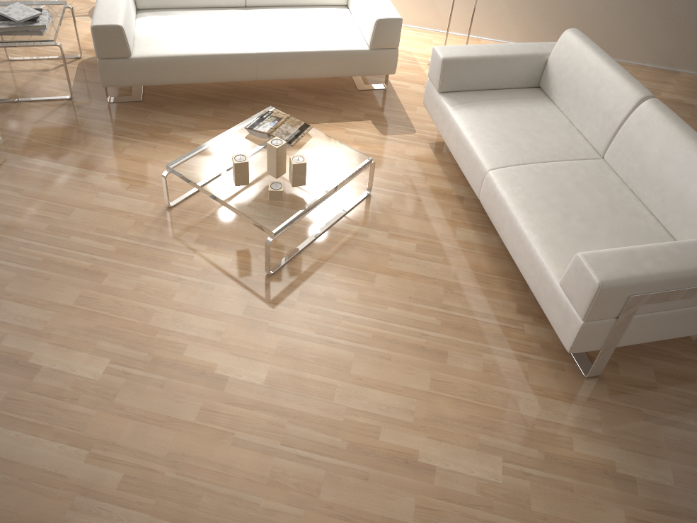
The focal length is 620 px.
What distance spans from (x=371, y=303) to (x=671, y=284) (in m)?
1.17

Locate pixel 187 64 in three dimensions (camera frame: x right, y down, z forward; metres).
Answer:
(-0.93, -1.13, 3.44)

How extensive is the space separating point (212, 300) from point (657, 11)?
3763mm

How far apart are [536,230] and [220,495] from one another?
1.55m

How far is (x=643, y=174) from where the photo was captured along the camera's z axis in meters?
2.73

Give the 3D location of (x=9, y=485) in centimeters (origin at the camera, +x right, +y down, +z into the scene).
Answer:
(-109, 71, 213)

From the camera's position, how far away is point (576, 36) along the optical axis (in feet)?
10.4

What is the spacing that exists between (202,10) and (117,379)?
246 centimetres

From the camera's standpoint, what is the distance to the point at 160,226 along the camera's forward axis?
9.79 feet

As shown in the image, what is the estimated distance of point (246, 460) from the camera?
2.25 meters

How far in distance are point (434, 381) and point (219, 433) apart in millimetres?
830

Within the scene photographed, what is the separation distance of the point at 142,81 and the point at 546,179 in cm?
229

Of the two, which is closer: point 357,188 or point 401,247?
point 401,247

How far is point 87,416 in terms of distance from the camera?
2307 millimetres

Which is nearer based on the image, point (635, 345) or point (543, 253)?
point (543, 253)

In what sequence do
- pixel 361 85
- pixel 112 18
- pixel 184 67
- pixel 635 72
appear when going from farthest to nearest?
1. pixel 635 72
2. pixel 361 85
3. pixel 184 67
4. pixel 112 18

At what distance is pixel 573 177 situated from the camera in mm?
2843

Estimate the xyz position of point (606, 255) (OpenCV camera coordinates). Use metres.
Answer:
(0.92, -0.03, 2.24)

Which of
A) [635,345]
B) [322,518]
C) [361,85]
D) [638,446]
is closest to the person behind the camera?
[322,518]

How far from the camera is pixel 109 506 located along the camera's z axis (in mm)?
2112

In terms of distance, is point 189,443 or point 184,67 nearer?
point 189,443

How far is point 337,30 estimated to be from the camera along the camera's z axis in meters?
3.72

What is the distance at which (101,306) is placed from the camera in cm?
264
